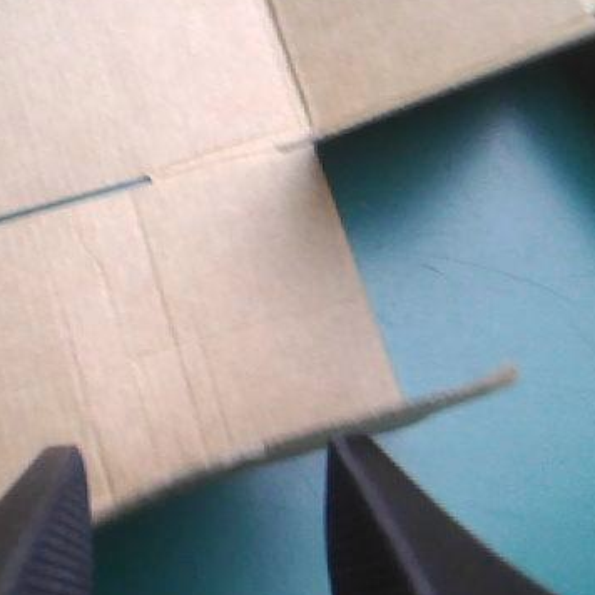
For the box located at [54, 89], what's the left/right correction for the gripper? (in centimeters) No need to be exact. Don't use digits.

left five centimetres

Please tell me how far I should go up or down in the tool frame to center on the box located at [54, 89]. (in centimeters) No need to be exact. Don't use digits.

up three centimetres

Tell me how much farther the gripper must advance to line up with the box located at [54, 89]. (in centimeters) No need to be exact. Don't use digits.

twenty centimetres

